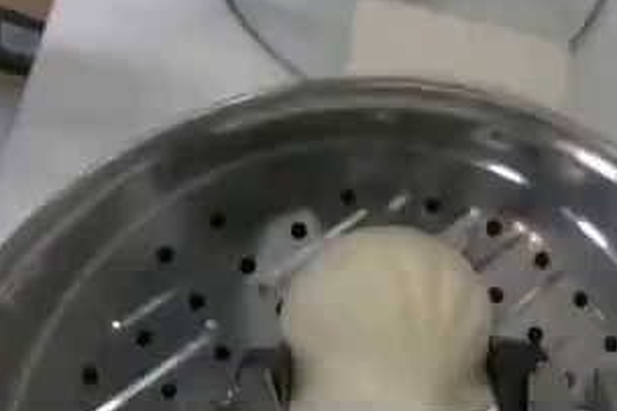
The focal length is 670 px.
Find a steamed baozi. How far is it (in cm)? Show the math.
Position in the image: (381, 324)
Edge pixels: (282, 324), (491, 320)
Size in pixels = √((491 - 282)² + (324 - 320)²) = 209 px
Actual size ≈ 6.2 cm
Distance from the camera = focal length · actual size / size in pixels = 670 · 6.2 / 209 = 19.9 cm
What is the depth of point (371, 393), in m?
0.176
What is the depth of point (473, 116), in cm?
21.1
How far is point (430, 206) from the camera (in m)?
0.281
